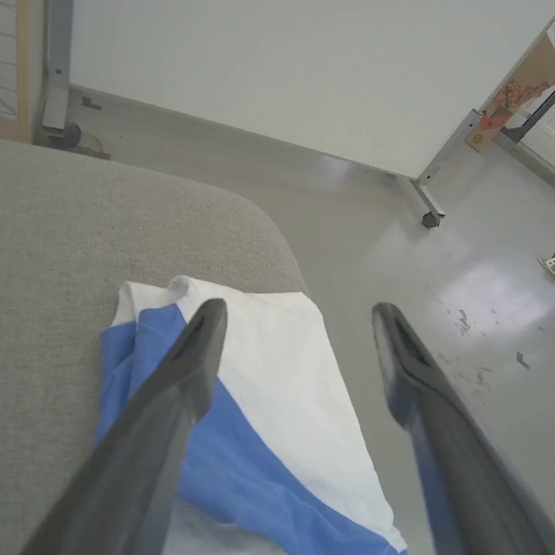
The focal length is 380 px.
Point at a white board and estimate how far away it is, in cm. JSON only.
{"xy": [352, 78], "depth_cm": 103.5}
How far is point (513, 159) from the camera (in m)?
2.656
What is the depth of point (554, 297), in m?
1.562
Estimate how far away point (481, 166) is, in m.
2.238
